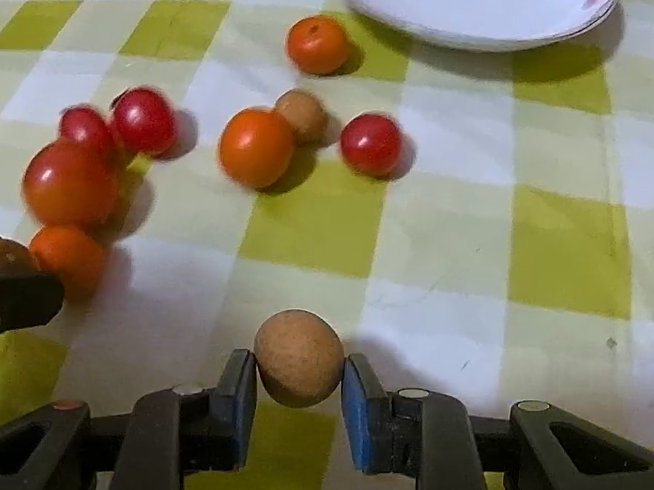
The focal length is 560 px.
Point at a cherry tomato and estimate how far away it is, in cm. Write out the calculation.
Position in the image: (370, 143)
Opposite edges: (339, 142), (404, 148)
Apparent span = sqrt((404 - 339)^2 + (148 - 142)^2) = 65 px
True span: about 2.9 cm
Distance from the camera = focal length * true span / apparent span = 560 * 2.9 / 65 = 25.0 cm
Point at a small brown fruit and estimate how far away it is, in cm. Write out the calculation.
Position in the image: (302, 116)
Opposite edges: (286, 91), (324, 139)
Apparent span = sqrt((324 - 286)^2 + (139 - 91)^2) = 61 px
True span: about 2.8 cm
Distance from the camera = focal length * true span / apparent span = 560 * 2.8 / 61 = 25.7 cm
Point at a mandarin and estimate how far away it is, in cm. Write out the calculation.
Position in the image: (318, 43)
Opposite edges: (289, 57), (346, 34)
Apparent span = sqrt((346 - 289)^2 + (57 - 34)^2) = 61 px
True span: about 3.2 cm
Distance from the camera = focal length * true span / apparent span = 560 * 3.2 / 61 = 29.4 cm
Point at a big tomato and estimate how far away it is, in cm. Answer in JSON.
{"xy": [69, 183], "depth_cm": 21.8}
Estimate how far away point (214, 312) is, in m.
0.222
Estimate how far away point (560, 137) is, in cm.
25.0
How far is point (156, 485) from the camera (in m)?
0.067
